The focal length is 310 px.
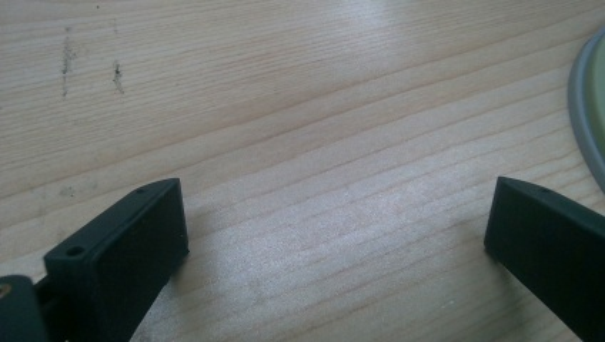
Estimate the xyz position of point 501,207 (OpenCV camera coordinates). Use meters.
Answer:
(0.050, 0.009, 0.078)

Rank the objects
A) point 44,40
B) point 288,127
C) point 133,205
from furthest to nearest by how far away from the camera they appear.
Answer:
point 44,40
point 288,127
point 133,205

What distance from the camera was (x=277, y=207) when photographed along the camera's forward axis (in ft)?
0.341

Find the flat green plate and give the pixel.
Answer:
(592, 107)

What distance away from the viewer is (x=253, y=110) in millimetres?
121

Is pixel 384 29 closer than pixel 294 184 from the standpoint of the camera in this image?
No

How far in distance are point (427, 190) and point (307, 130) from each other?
0.156 ft

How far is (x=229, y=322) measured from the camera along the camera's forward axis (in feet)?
0.292

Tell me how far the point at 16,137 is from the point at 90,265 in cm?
9.9

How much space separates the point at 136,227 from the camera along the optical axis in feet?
0.214

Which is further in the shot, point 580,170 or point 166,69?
point 166,69

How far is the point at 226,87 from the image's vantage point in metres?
0.126

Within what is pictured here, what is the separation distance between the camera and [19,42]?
137 mm

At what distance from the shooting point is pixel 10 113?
4.75 inches

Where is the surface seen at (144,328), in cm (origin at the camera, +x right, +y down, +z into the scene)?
(-4.5, 4.5, 8.8)

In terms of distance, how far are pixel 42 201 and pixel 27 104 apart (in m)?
0.046

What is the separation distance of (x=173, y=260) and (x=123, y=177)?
1.80 inches

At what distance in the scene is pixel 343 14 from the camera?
0.472 feet
